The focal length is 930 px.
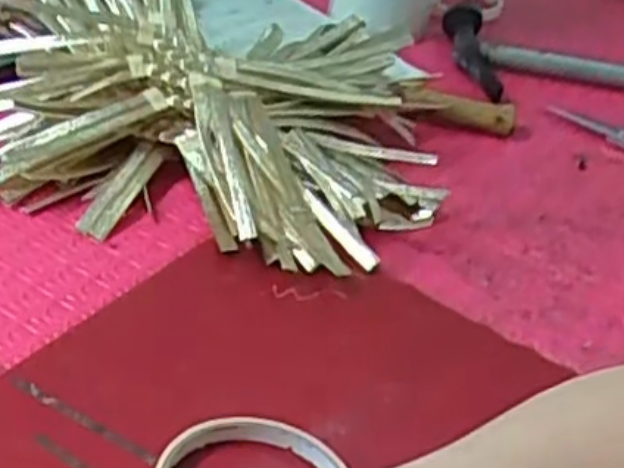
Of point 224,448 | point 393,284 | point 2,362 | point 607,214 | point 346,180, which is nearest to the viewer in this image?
point 224,448

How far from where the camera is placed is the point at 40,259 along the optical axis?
1.673 ft

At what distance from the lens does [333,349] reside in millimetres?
466

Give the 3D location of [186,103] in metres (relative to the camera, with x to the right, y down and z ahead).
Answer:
(-0.079, -0.082, 0.585)

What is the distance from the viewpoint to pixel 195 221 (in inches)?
22.76

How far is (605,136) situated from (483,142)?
104 millimetres

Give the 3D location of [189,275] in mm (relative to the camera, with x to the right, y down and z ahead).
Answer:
(-66, 23, 498)

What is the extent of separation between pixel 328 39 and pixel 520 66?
0.188 meters

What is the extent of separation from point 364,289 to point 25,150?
0.223 metres

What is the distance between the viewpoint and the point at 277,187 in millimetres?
530

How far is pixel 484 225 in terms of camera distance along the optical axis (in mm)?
617

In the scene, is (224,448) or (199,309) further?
(199,309)

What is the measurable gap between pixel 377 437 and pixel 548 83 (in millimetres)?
452

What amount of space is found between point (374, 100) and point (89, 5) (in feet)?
0.671

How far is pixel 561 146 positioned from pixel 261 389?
1.260ft

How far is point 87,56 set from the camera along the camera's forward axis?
0.590 m

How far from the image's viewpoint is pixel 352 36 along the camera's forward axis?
66.9cm

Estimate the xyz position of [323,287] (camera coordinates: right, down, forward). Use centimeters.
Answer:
(0.5, 2.9, 50.2)

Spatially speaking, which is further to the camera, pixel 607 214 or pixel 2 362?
pixel 607 214

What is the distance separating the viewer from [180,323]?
1.513 ft

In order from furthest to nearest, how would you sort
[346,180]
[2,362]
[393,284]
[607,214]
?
1. [607,214]
2. [346,180]
3. [393,284]
4. [2,362]

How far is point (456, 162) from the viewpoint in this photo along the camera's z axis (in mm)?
662

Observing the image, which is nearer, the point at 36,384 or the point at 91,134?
the point at 36,384
